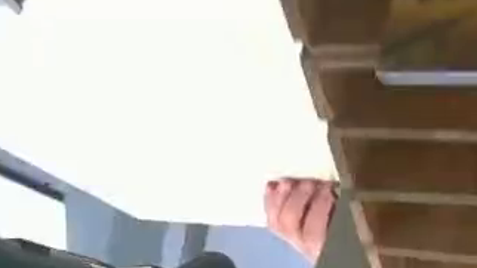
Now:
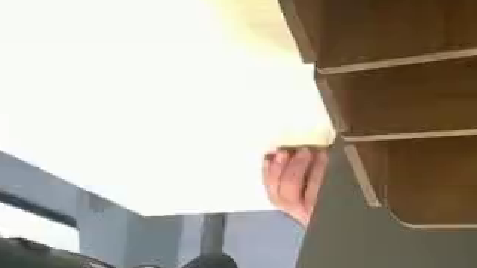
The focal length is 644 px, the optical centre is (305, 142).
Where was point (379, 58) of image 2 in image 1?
[412, 194]
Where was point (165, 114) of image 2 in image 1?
[175, 138]
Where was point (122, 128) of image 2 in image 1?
[130, 144]
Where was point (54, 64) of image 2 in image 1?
[73, 86]
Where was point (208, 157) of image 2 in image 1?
[211, 178]
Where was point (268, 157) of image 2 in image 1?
[271, 185]
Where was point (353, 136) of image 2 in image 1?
[377, 248]
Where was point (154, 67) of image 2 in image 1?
[172, 99]
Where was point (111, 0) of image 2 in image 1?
[140, 41]
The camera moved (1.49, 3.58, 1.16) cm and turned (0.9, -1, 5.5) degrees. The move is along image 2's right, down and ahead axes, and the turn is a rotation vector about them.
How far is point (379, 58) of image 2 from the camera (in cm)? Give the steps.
In image 1: (412, 194)
Lens distortion: small
Corrected for the turn = (412, 194) rotated by (-0.9, 1, -5.5) degrees = (429, 193)
Parallax in y = 193 - 58 = 135 px
Pixels from centre = 193 - 142 = 51 px
Depth = (focal length * move down - pixels from centre * move ahead) / parallax = (644 * 3.58 - 51 * 1.16) / 135 = (2305.52 - 59.16) / 135 = 2246.36 / 135 = 16.6 cm
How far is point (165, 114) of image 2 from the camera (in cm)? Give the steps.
In image 1: (175, 138)
Lens distortion: small
Corrected for the turn = (175, 138) rotated by (-0.9, 1, -5.5) degrees = (187, 160)
Parallax in y = 160 - 114 = 46 px
Pixels from centre = 160 - 142 = 18 px
Depth = (focal length * move down - pixels from centre * move ahead) / parallax = (644 * 3.58 - 18 * 1.16) / 46 = (2305.52 - 20.88) / 46 = 2284.64 / 46 = 49.7 cm
